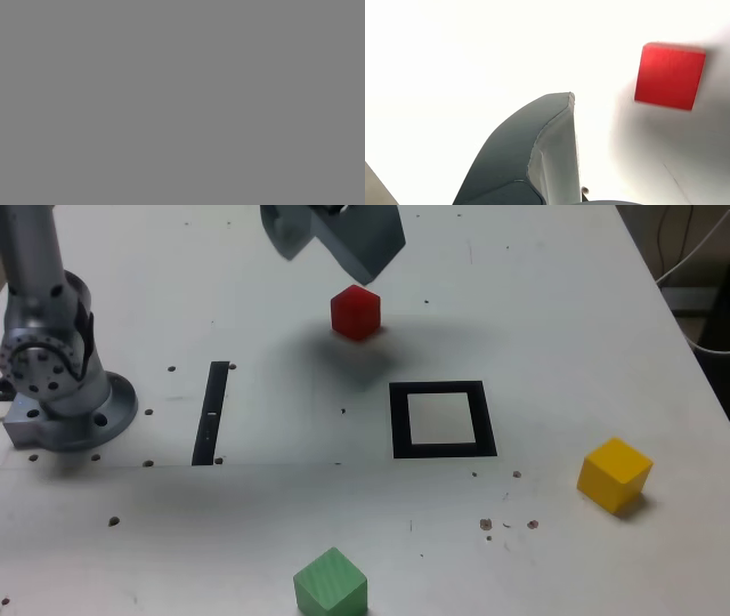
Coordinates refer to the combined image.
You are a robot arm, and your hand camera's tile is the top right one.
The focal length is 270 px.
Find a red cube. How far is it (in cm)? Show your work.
Location: (671, 76)
Edges: (639, 69), (700, 79)
Span in pixels = √((700 - 639)² + (79 - 69)²) = 62 px
Physical span ≈ 4.0 cm
Depth = focal length · physical span / span in pixels = 270 · 4.0 / 62 = 17.4 cm
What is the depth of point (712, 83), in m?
0.209
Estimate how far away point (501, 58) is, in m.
0.265
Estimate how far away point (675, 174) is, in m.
0.245
